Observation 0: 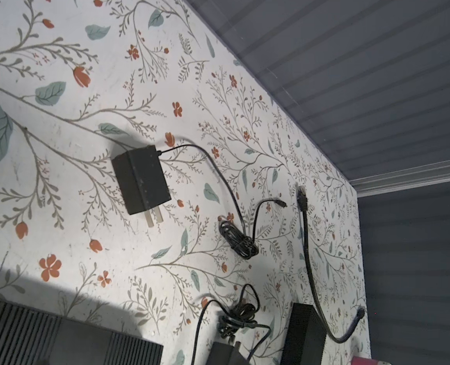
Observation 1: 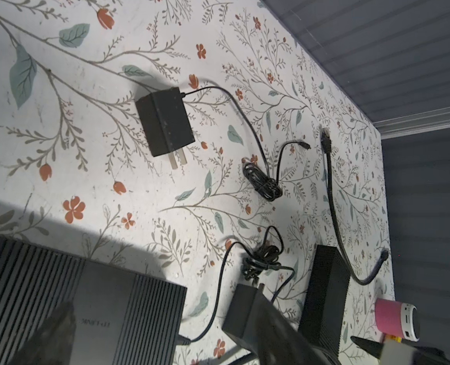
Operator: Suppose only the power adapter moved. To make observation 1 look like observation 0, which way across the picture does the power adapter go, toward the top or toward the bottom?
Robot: toward the bottom
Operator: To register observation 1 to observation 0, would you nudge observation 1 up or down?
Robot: down
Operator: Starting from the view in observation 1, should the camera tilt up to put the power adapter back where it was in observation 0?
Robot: yes
